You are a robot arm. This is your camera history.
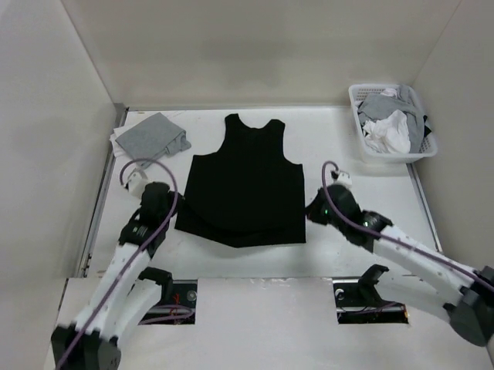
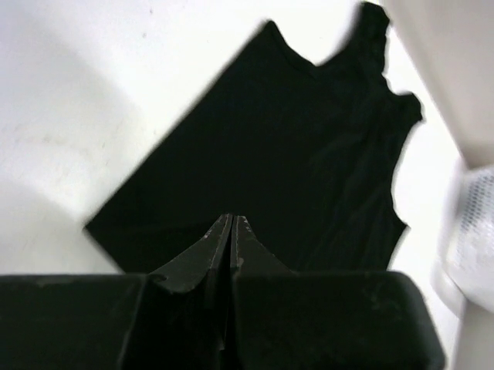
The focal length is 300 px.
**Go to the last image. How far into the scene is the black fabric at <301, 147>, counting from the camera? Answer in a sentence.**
The distance from the camera to the black fabric at <301, 147> comes out to 37.8 cm.

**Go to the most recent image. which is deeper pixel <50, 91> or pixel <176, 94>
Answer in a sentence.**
Between pixel <50, 91> and pixel <176, 94>, the greater distance from the camera belongs to pixel <176, 94>.

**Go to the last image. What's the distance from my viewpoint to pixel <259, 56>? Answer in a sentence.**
As far as I can tell, pixel <259, 56> is 34.1 cm from the camera.

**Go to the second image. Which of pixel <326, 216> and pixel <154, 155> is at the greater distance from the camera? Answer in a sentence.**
Of pixel <326, 216> and pixel <154, 155>, the more distant from the viewpoint is pixel <326, 216>.

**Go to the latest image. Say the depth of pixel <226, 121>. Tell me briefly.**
Pixel <226, 121> lies at roughly 31.5 cm from the camera.

